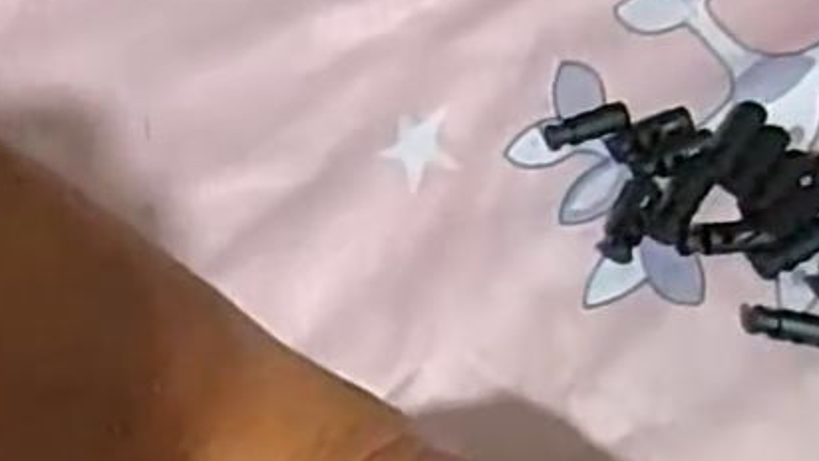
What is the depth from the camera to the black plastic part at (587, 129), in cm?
35.8
